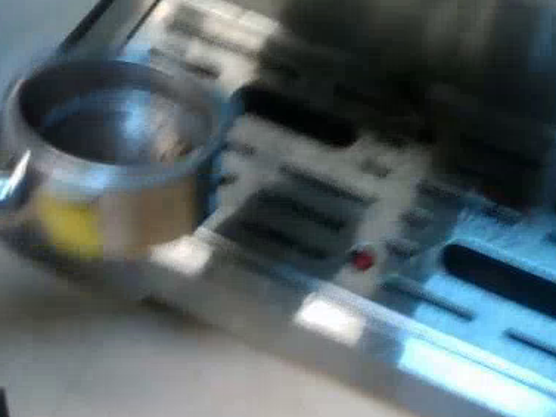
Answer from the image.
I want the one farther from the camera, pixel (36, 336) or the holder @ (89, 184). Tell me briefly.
Pixel (36, 336) is the more distant one.
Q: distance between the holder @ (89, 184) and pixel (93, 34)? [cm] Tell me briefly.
My estimate is 20.4 centimeters.
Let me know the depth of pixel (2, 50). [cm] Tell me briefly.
41.9 centimeters or so.
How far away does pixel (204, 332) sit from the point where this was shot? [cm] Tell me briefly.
Pixel (204, 332) sits about 39.5 centimeters away.
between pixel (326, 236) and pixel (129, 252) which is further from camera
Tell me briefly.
That's pixel (326, 236).
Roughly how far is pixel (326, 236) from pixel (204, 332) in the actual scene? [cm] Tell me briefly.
roughly 7.8 centimeters
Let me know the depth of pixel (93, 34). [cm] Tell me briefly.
Close to 42.2 centimeters.
